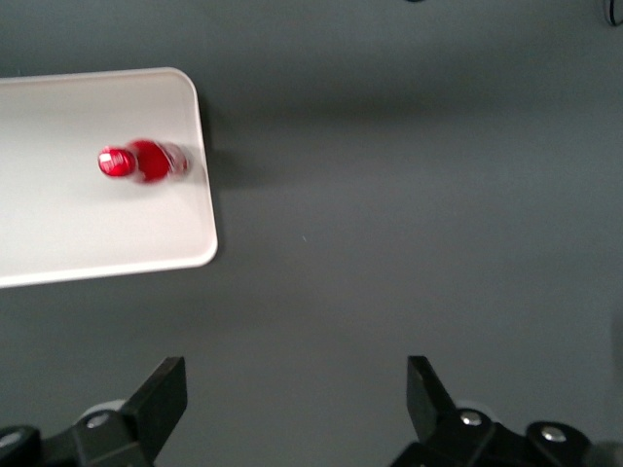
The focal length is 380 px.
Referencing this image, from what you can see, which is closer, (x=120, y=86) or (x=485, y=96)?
(x=120, y=86)

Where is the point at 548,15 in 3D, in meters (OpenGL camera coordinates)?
(0.331, 0.313, -0.529)

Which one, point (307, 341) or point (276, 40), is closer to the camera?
point (276, 40)

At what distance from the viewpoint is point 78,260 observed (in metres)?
0.499

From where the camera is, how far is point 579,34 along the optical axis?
539mm

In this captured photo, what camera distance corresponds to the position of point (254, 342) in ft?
1.802

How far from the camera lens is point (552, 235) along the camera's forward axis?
58.3cm

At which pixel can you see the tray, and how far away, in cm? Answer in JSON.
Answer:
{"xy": [58, 224], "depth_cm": 48.9}

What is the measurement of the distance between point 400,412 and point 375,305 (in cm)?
18.7

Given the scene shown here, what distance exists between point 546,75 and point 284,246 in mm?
455

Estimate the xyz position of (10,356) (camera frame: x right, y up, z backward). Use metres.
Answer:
(-0.418, -0.168, -0.509)

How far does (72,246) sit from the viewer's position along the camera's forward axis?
0.496 meters

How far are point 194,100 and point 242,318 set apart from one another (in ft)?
1.003

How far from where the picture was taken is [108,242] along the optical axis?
50.0cm

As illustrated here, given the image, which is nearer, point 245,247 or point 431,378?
point 431,378

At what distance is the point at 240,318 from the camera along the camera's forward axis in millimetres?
541

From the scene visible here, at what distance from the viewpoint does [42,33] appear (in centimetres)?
45.4

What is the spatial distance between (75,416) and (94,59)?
19.32 inches
